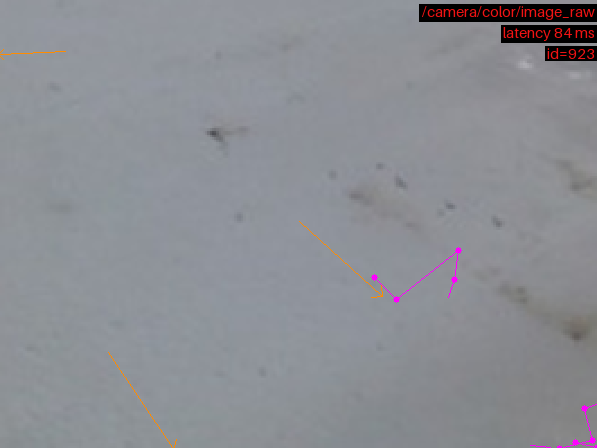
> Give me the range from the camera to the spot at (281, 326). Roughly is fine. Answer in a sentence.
From the lens, the spot at (281, 326) is about 188mm away.
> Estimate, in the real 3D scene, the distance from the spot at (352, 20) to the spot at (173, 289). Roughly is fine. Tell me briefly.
Straight-line distance, the spot at (352, 20) to the spot at (173, 289): 190mm.
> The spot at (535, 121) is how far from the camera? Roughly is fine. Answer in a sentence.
The spot at (535, 121) appears at a camera distance of 293mm.
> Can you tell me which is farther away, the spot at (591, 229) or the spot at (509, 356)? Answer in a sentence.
Ranking the spot at (591, 229) and the spot at (509, 356) by depth, the farther comes out as the spot at (591, 229).
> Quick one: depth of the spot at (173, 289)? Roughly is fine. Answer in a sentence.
From the viewpoint of this photo, the spot at (173, 289) is 192mm away.
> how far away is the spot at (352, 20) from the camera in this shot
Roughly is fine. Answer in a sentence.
Looking through the camera, the spot at (352, 20) is about 344mm away.
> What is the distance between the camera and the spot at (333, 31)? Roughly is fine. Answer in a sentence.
The z-distance from the camera to the spot at (333, 31) is 332mm.
